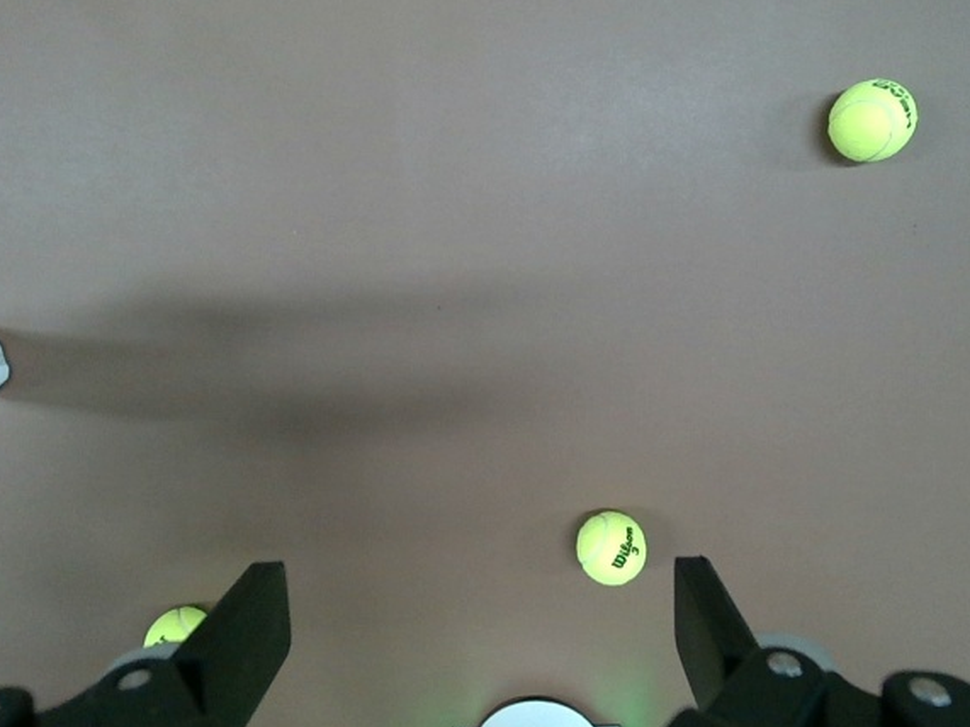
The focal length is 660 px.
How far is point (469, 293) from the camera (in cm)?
62.6
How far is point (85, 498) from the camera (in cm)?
68.7
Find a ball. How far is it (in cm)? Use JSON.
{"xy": [874, 114], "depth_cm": 52.8}
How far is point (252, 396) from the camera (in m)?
0.657
